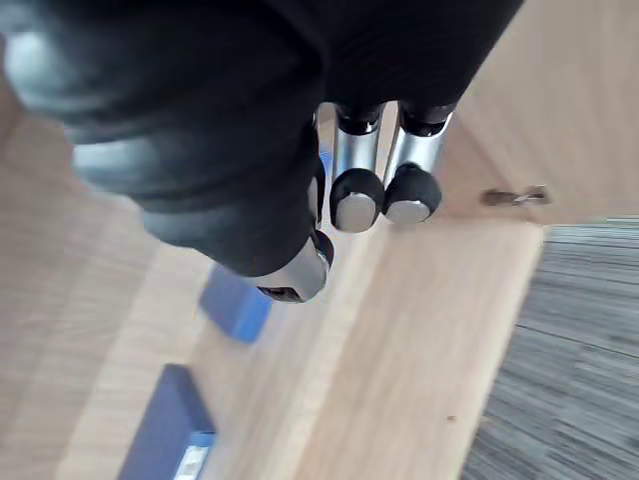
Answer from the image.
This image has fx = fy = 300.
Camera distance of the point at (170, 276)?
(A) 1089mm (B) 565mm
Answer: B
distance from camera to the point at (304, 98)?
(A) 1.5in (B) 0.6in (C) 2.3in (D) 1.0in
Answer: C
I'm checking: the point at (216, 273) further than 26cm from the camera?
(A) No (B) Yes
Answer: B
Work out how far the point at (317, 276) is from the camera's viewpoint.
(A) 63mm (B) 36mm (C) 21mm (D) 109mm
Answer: D
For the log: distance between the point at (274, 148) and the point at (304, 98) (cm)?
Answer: 1.1cm
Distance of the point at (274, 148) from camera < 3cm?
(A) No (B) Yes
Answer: A
